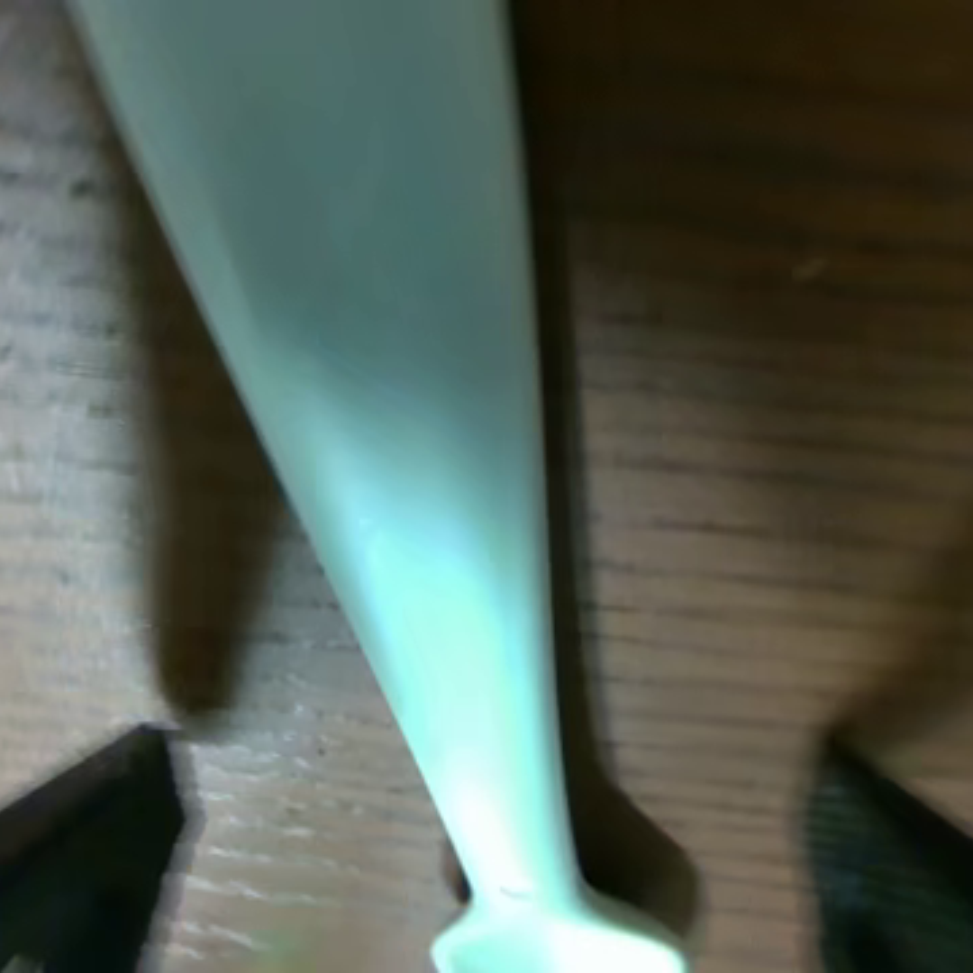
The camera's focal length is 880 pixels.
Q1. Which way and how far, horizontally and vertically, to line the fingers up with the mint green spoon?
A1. Slide 0.9cm to the left and 6.9cm up.

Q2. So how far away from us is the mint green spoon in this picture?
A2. Depth: 5.0cm.

